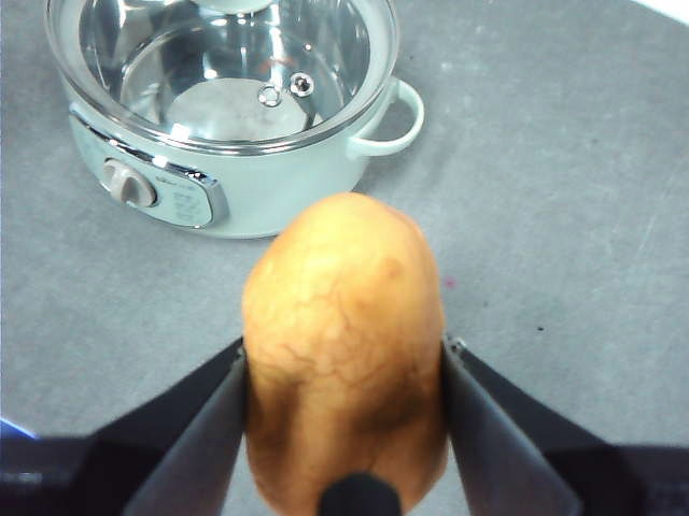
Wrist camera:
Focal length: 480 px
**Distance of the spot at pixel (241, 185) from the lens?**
13.0 in

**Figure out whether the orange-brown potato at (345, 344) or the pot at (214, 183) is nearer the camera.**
The orange-brown potato

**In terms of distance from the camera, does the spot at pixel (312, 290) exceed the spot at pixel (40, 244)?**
No

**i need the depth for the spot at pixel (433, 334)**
4.5 in

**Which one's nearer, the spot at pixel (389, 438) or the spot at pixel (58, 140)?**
The spot at pixel (389, 438)

